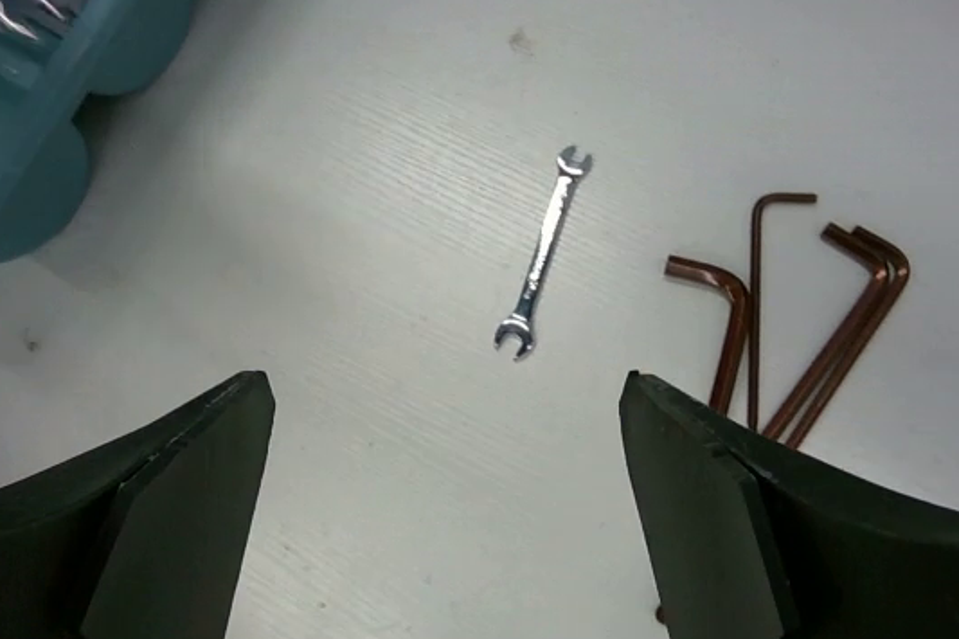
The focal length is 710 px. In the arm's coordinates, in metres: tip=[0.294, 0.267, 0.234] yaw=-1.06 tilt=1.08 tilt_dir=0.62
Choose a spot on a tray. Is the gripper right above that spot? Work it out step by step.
Tray: pixel (85, 18)
Going straight down, the gripper lands at: (535, 420)
Offset right in the image ≈ -0.220 m
Offset up in the image ≈ 0.205 m
Image right, in the arm's axes = (cos(yaw), sin(yaw)) = (cos(-1.06), sin(-1.06)) = (0.489, -0.872)
Image up, in the arm's axes = (-sin(yaw), cos(yaw)) = (0.872, 0.489)
Move = offset right * image right + offset up * image up = -0.220 * (0.489, -0.872) + 0.205 * (0.872, 0.489) = (0.071, 0.292) m
Target = tip + move = (0.294, 0.267) + (0.071, 0.292) = (0.365, 0.559) m
Distance to move = sqrt(0.071^2 + 0.292^2) = 0.301 m
Lined up (within 0.02 m)? 0.301 >= 0.02, so no
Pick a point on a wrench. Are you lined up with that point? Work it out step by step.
Wrench: pixel (544, 251)
Going straight down, the gripper lands at: (535, 420)
Offset right in the image ≈ 0.007 m
Offset up in the image ≈ 0.090 m
Image right, in the arm's axes = (cos(yaw), sin(yaw)) = (cos(-1.06), sin(-1.06)) = (0.489, -0.872)
Image up, in the arm's axes = (-sin(yaw), cos(yaw)) = (0.872, 0.489)
Move = offset right * image right + offset up * image up = 0.007 * (0.489, -0.872) + 0.090 * (0.872, 0.489) = (0.082, 0.038) m
Target = tip + move = (0.294, 0.267) + (0.082, 0.038) = (0.376, 0.305) m
Distance to move = sqrt(0.082^2 + 0.038^2) = 0.090 m
Lined up (within 0.02 m)? 0.090 >= 0.02, so no
